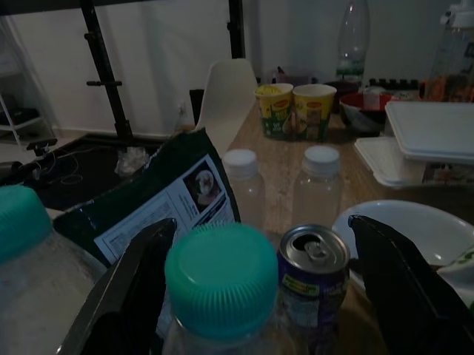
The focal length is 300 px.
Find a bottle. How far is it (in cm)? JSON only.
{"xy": [318, 184], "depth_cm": 30.6}
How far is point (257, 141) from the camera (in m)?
0.620
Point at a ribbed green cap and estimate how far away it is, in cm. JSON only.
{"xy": [221, 269], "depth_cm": 7.5}
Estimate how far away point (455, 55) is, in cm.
54.0
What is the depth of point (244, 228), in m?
0.089
